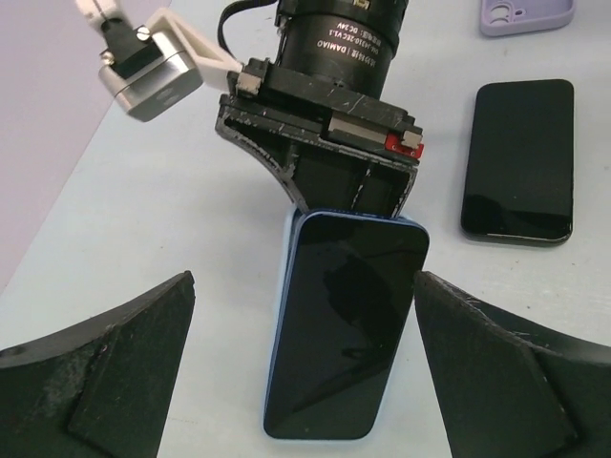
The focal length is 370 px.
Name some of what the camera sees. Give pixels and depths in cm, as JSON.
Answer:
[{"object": "dark screen", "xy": [348, 316], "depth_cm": 19.5}]

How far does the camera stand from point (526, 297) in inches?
9.98

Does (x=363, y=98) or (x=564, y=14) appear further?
(x=564, y=14)

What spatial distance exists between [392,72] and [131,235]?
33.8cm

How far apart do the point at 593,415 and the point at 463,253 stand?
0.237 metres

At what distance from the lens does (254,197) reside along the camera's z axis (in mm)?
381

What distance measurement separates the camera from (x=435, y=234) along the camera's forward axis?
295mm

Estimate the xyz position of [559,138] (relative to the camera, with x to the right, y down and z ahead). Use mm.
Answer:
(192, -71, 282)

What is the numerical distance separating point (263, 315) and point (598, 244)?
0.255 meters

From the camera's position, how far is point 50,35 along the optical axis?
487 mm

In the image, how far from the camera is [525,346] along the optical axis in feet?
0.255

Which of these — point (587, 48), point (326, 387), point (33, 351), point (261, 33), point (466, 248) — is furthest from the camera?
point (261, 33)

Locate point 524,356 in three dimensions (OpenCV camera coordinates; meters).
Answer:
(0.044, 0.025, 0.075)

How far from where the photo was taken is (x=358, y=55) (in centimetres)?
17.9

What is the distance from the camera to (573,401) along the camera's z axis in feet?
0.198

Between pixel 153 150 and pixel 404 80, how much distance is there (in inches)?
12.51

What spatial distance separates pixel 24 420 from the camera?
2.40 inches

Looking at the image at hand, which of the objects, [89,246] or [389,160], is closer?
[389,160]
